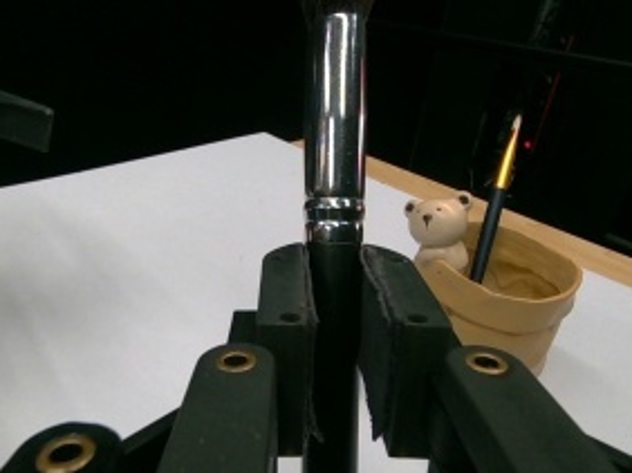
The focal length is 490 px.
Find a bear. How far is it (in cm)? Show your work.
Position in the image: (438, 216)
Edges: (410, 227), (465, 231)
Apparent span = sqrt((465 - 410)^2 + (231 - 227)^2) = 55 px
Physical span ≈ 2.6 cm
Depth = focal length * physical span / apparent span = 490 * 2.6 / 55 = 23.2 cm
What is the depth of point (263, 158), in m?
0.560
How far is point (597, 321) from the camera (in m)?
0.329
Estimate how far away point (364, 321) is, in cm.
8.6
